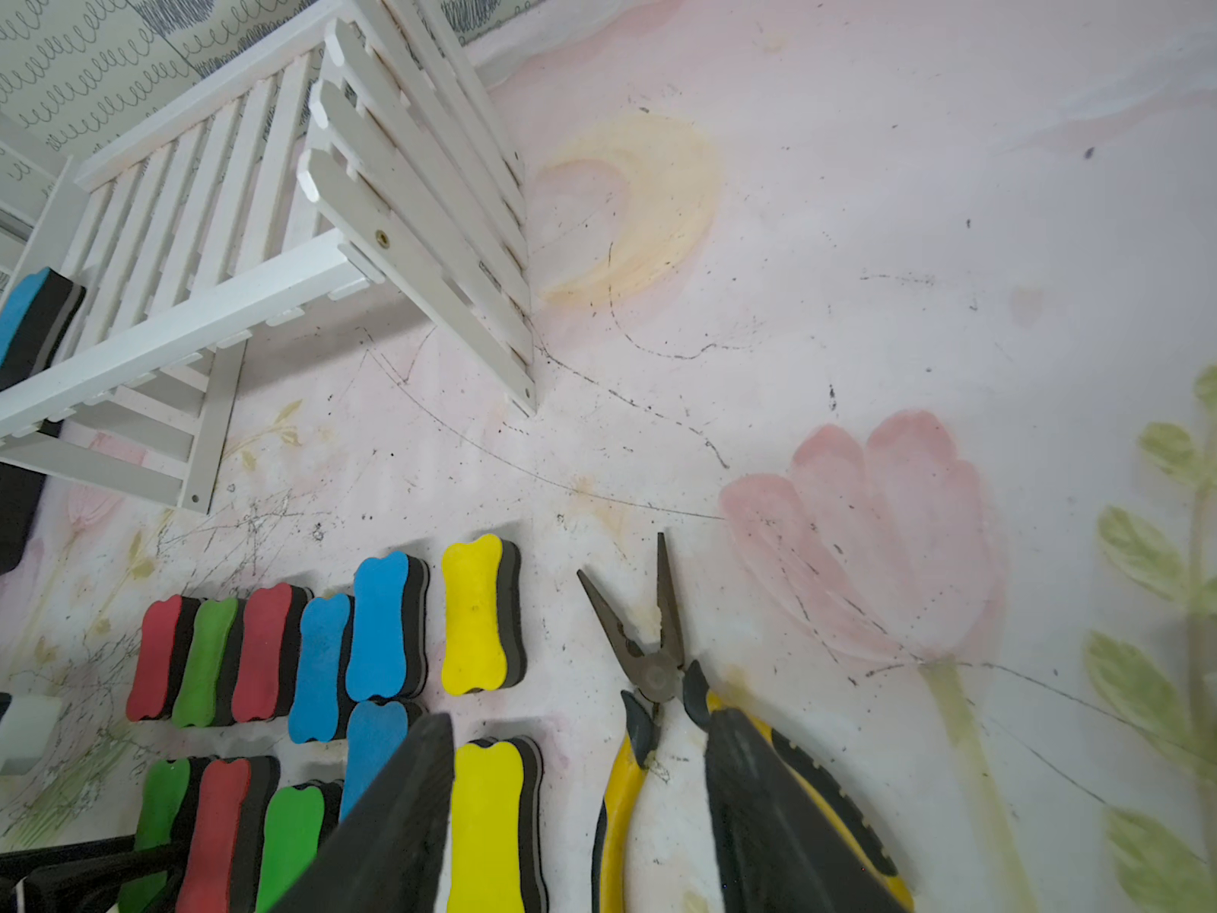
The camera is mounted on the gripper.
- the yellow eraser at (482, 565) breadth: 3.7 centimeters.
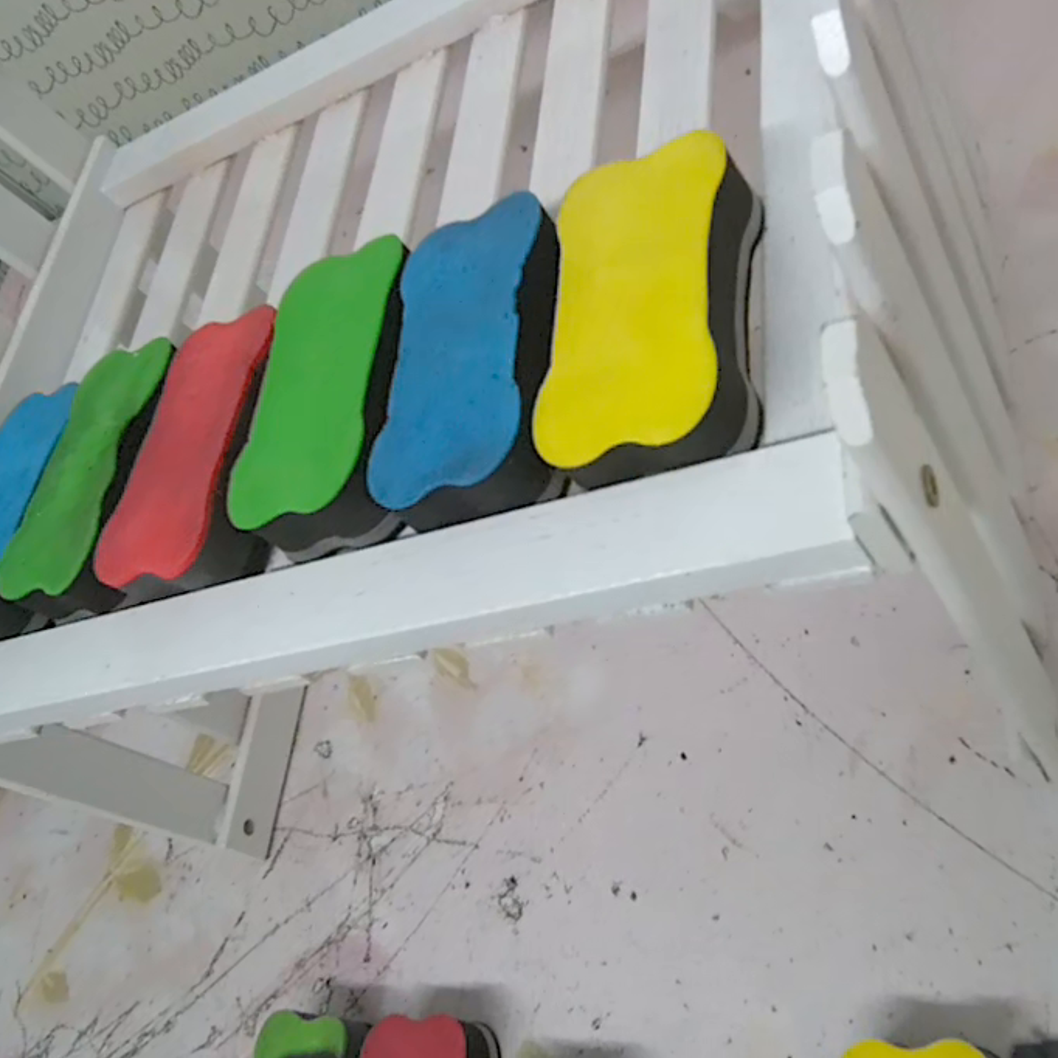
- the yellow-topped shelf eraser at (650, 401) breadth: 3.8 centimeters.
